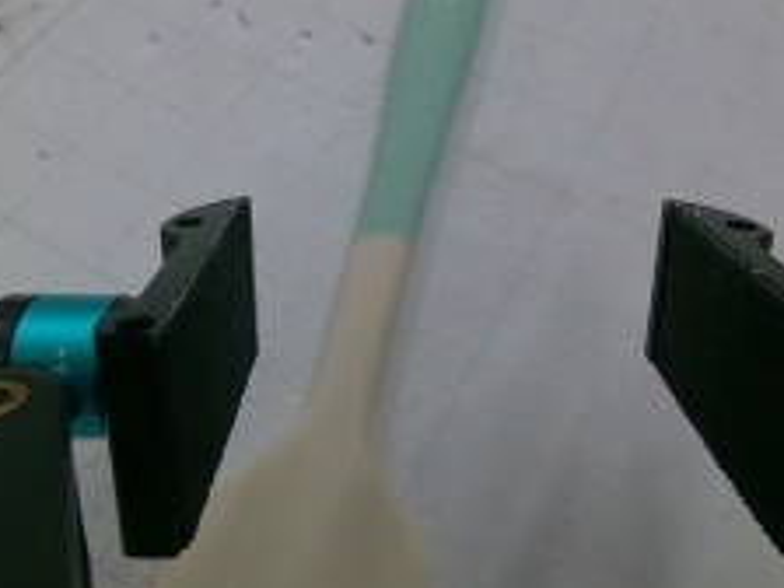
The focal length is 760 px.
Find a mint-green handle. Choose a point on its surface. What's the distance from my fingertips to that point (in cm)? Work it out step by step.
Where the fingertips would meet: at (446, 266), depth ≈ 11.4 cm
Mint-green handle: at (428, 50), depth ≈ 17.1 cm
Forward = object depth − fingertip depth = 17.1 − 11.4 = 5.7 cm
Right of the fingertips ≈ 0.1 cm
Down from the fingertips ≈ -4.5 cm
Straight-line distance = √(forward² + right² + down²) = √(5.7² + 0.1² + (-4.5)²) = 7.3 cm
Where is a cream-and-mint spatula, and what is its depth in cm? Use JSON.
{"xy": [302, 565], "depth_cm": 11.4}
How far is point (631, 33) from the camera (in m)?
0.175
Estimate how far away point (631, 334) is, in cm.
13.5
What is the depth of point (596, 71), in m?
0.169
